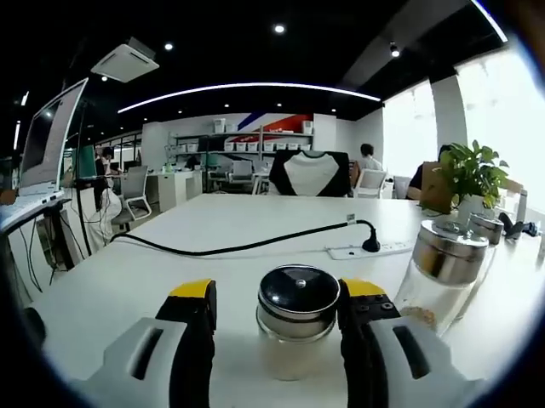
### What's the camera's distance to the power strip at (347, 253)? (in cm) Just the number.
30

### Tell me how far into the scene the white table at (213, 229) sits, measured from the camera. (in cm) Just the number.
39

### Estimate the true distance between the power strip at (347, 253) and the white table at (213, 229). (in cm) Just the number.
29

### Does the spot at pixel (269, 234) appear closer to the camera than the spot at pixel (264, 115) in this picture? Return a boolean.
true

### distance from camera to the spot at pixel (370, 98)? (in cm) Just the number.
300

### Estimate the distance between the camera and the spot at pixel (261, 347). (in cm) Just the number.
12

